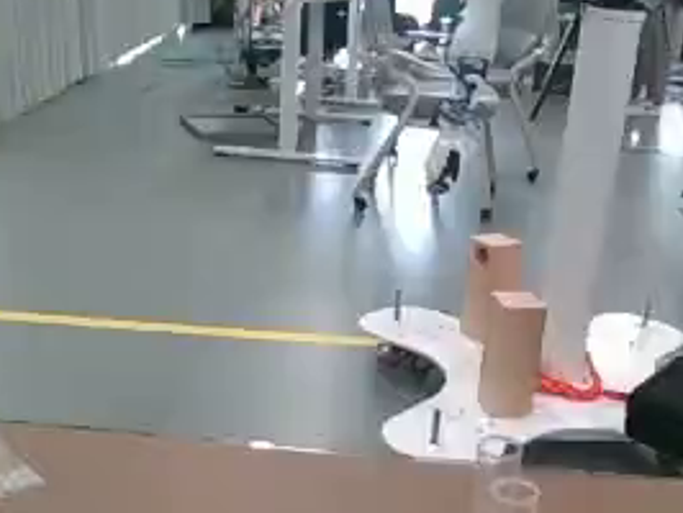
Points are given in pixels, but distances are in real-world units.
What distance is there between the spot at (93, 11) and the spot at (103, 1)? 0.24 metres.
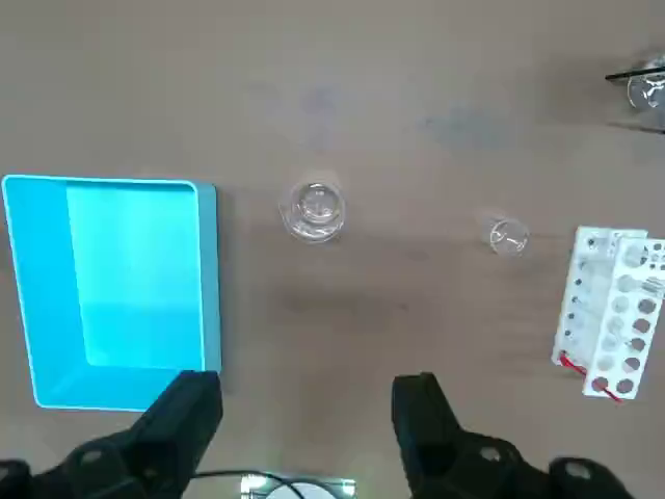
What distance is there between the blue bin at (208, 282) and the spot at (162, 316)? 0.14 metres.
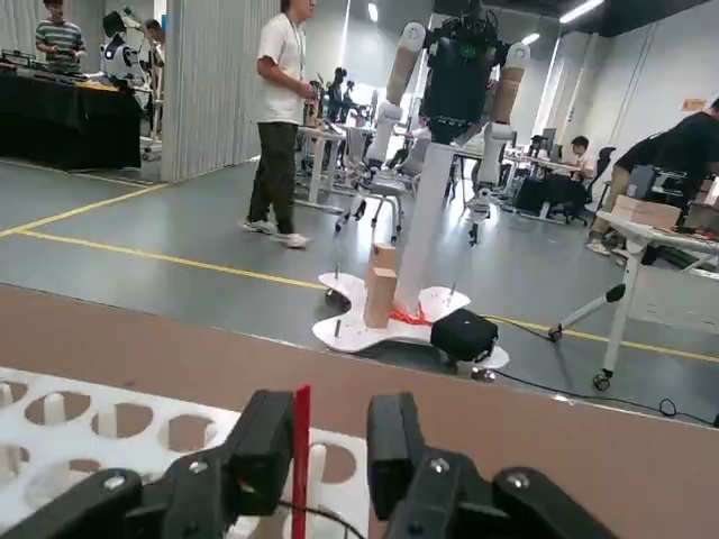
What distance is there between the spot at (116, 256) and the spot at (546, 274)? 3.17 metres.
